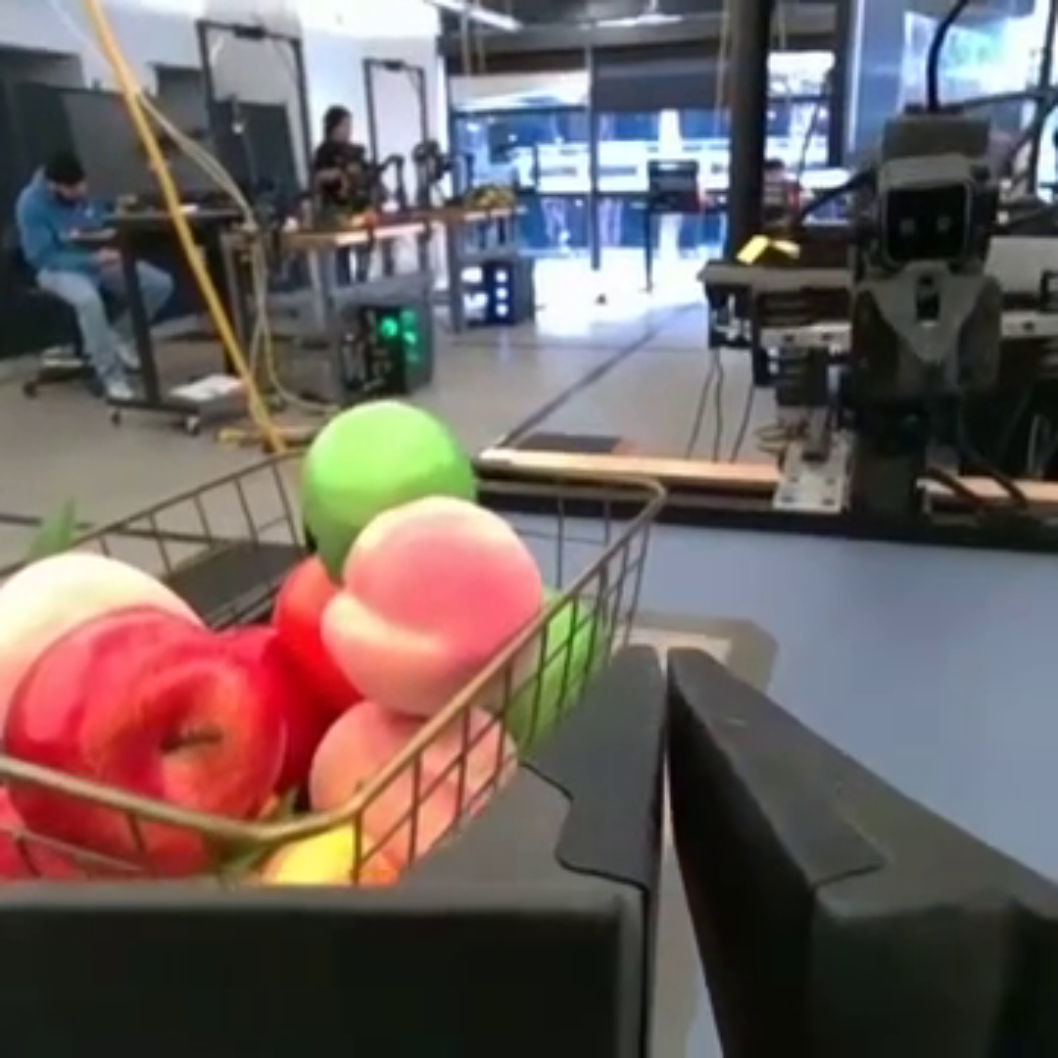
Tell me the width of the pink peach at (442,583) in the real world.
0.074 m.
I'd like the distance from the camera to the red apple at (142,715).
0.276 m.
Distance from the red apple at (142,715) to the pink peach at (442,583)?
0.099 m.
